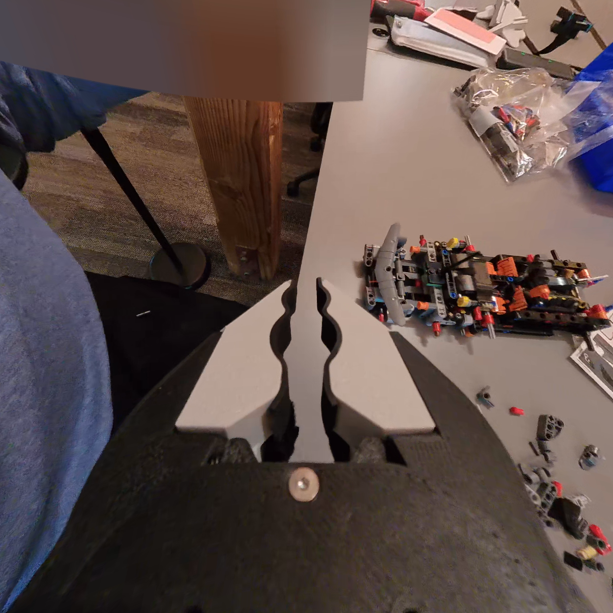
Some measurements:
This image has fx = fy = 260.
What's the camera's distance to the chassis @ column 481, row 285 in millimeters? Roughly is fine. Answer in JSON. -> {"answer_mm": 238}
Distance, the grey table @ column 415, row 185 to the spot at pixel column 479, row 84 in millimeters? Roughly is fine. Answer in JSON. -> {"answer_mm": 235}
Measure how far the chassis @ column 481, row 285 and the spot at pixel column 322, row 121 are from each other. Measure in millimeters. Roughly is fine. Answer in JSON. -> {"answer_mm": 1086}
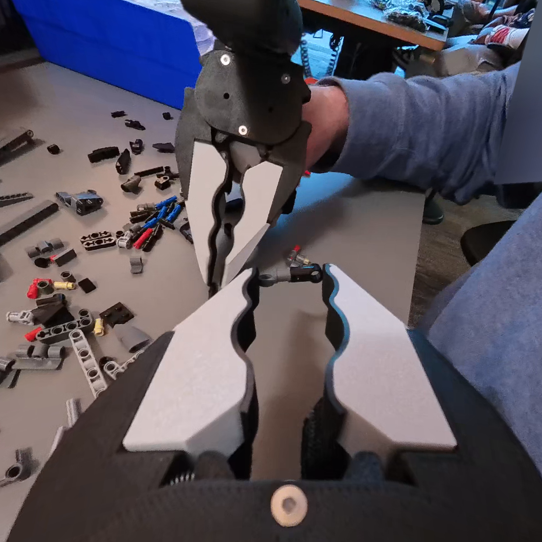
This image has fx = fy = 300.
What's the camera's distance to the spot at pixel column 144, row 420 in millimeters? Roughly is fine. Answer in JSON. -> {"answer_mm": 66}
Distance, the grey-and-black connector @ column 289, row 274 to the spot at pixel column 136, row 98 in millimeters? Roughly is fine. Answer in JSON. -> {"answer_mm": 440}
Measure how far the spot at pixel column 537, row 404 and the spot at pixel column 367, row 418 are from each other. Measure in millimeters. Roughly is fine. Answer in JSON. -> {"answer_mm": 142}
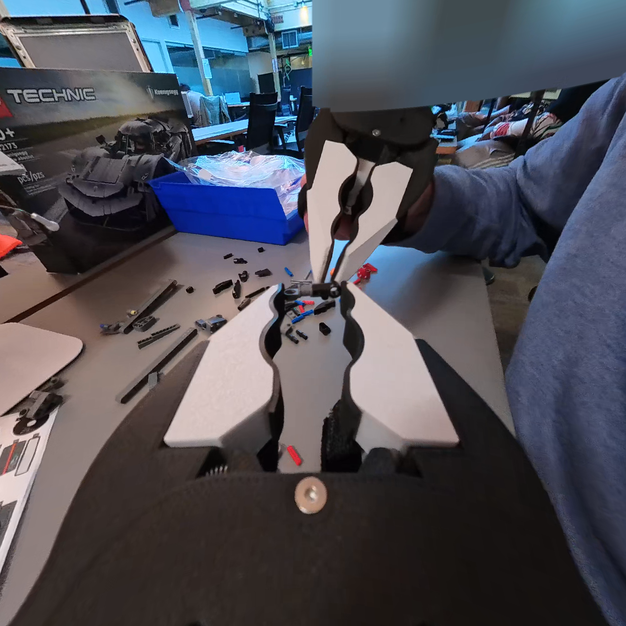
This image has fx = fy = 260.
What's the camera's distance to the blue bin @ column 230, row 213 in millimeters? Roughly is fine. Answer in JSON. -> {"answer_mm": 475}
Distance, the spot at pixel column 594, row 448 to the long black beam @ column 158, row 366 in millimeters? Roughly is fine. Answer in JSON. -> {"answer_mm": 356}
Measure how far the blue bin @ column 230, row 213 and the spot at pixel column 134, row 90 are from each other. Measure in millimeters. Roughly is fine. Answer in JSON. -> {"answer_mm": 283}
